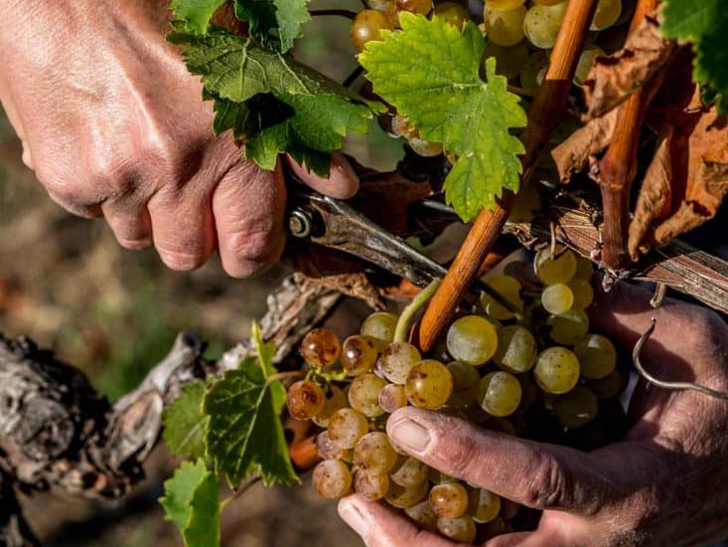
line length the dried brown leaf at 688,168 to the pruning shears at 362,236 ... 14.3 centimeters
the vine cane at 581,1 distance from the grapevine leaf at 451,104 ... 5.9 centimeters
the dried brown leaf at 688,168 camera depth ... 63.8 centimeters
